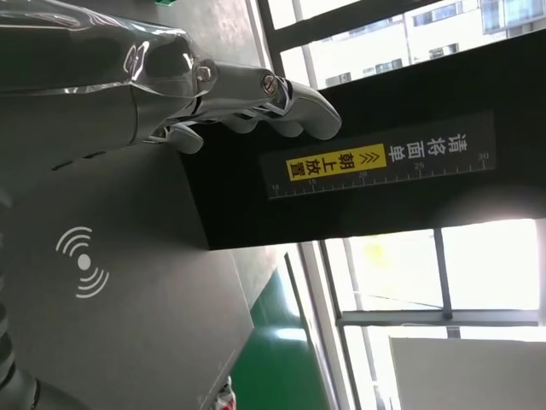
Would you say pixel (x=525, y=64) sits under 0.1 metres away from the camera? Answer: nope
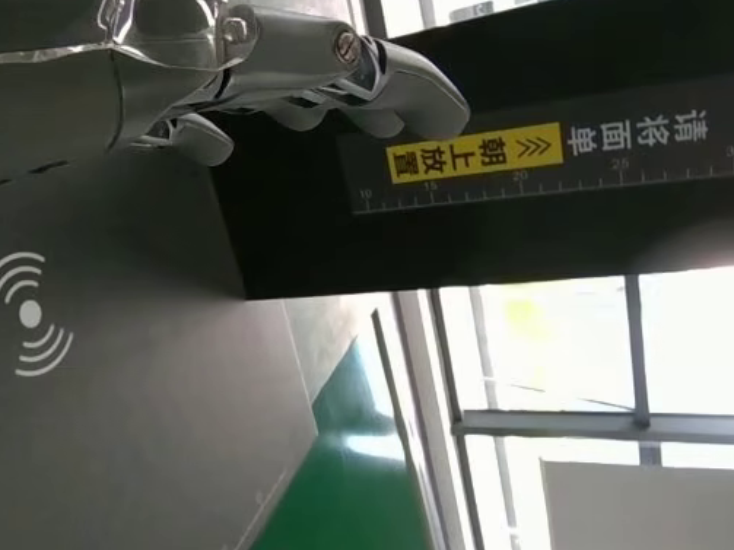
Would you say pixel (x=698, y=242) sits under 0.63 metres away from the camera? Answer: yep
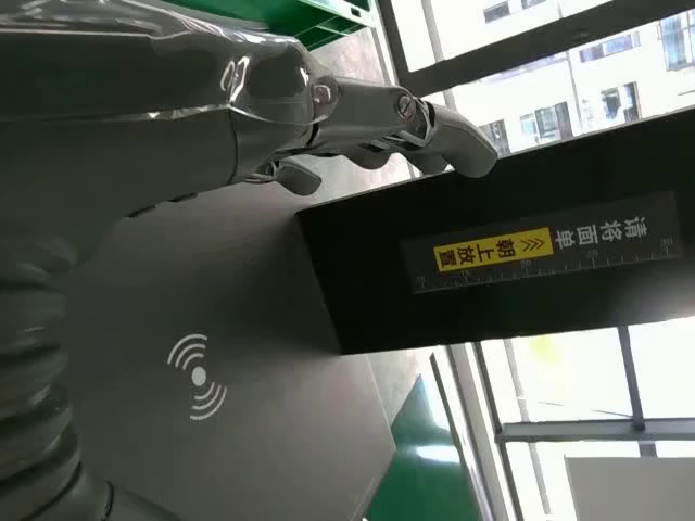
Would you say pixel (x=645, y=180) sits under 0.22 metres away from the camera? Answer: nope
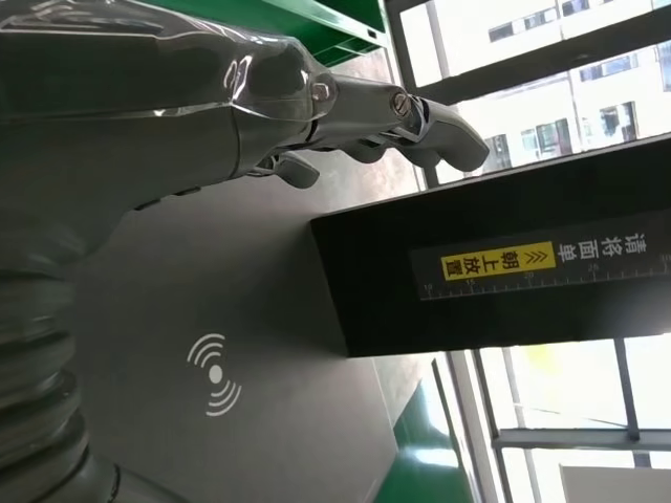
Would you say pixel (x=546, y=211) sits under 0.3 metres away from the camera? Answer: nope
